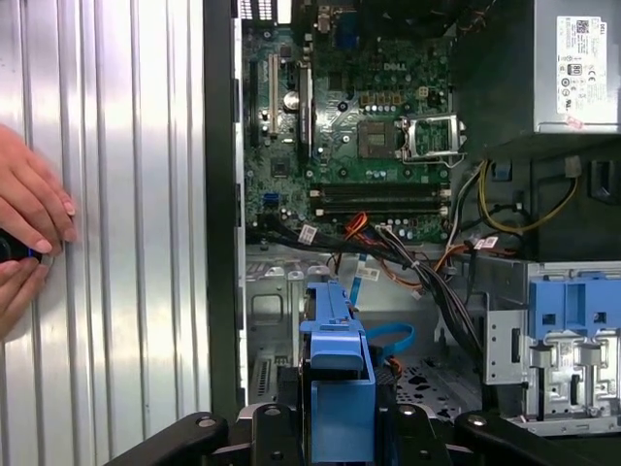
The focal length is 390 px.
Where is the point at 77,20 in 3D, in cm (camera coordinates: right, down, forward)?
(-26.2, -24.5, 43.2)

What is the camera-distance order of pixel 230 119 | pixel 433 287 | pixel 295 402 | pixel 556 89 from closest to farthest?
1. pixel 295 402
2. pixel 230 119
3. pixel 556 89
4. pixel 433 287

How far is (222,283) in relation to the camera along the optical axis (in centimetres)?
27.9

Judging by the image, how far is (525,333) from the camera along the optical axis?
31.0cm

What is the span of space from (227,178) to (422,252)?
0.877 ft

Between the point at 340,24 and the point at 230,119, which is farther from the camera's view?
the point at 340,24

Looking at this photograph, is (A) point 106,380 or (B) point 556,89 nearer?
(B) point 556,89

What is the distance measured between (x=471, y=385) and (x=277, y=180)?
0.30 metres

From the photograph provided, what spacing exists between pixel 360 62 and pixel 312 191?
16.0cm

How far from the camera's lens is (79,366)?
1.458ft

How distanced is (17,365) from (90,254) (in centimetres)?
15.4

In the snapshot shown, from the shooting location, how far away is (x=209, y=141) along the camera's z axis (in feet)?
0.90

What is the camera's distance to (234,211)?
0.914ft

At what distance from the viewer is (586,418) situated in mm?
316

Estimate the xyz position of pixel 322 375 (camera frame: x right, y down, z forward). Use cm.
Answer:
(0.5, 4.6, 12.9)

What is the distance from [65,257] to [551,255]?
1.809 ft

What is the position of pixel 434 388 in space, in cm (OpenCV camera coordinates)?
(13.1, 15.8, 39.8)

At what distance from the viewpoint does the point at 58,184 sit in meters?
0.43

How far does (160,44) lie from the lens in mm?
439

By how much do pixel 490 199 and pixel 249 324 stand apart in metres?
0.32

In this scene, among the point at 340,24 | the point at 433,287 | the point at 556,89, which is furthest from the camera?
the point at 340,24

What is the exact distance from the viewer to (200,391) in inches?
17.81

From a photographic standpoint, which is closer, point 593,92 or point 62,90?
point 593,92
